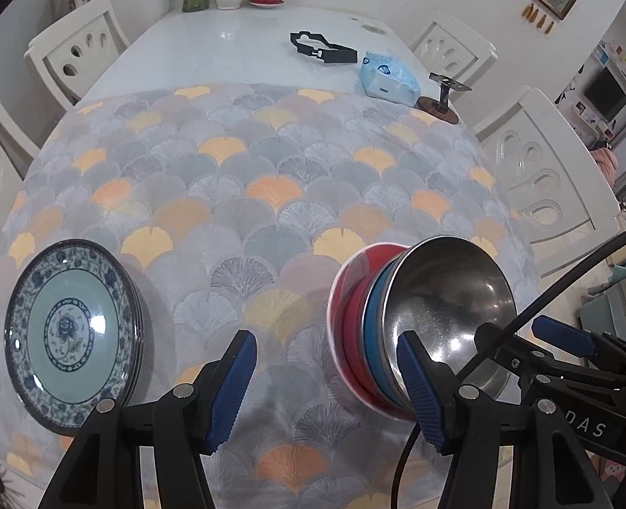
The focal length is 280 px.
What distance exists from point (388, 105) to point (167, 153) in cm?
35.2

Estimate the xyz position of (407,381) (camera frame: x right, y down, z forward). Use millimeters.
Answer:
(37, 51, 100)

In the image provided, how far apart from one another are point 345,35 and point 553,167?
0.62 m

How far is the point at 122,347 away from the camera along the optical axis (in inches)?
7.07

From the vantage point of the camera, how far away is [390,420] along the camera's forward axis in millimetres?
209

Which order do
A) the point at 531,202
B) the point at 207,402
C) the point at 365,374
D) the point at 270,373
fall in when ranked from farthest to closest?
the point at 531,202, the point at 270,373, the point at 365,374, the point at 207,402

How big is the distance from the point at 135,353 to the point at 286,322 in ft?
0.43

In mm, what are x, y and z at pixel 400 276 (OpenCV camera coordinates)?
(52, 13, 161)

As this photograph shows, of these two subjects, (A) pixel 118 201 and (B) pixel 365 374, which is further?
(A) pixel 118 201

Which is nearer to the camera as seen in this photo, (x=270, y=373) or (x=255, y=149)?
(x=270, y=373)

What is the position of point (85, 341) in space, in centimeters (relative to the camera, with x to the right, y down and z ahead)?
(-19.6, 7.2, 17.6)

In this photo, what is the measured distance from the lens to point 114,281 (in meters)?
0.20

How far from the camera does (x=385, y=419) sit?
210 mm

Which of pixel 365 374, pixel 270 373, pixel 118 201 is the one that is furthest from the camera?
pixel 118 201

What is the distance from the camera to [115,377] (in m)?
0.17

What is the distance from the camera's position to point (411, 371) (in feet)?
0.32

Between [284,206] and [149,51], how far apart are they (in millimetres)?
569

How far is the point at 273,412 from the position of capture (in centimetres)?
20.0

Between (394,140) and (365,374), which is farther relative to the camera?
(394,140)

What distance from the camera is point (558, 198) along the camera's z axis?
1.159 ft

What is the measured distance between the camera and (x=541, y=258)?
0.38m

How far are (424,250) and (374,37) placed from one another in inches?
32.71

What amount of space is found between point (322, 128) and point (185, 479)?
15.23 inches
